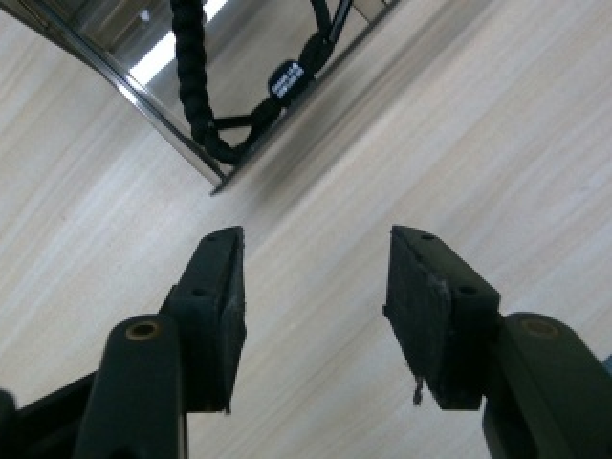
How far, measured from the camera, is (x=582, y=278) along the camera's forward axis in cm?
17.9

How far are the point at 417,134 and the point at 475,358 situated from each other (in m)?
0.120

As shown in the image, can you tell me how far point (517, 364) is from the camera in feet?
0.212

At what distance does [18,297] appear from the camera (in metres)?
0.180

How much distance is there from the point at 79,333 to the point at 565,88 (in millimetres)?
233

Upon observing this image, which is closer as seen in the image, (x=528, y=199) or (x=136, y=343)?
(x=136, y=343)

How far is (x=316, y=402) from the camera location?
0.595 ft

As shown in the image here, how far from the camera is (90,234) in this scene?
0.178 m

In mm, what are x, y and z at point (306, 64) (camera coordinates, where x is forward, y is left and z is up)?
(136, 0, 54)

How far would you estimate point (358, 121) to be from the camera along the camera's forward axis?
0.576ft

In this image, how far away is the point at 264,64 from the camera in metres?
0.174

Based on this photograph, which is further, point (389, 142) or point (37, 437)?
point (389, 142)

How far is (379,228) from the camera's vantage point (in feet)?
0.584

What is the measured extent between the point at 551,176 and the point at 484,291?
129 mm

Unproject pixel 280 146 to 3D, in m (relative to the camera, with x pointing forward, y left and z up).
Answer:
(0.176, 0.011, 0.035)

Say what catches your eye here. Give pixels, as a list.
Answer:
- cord (196, 94)

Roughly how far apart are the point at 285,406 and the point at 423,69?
0.510 ft
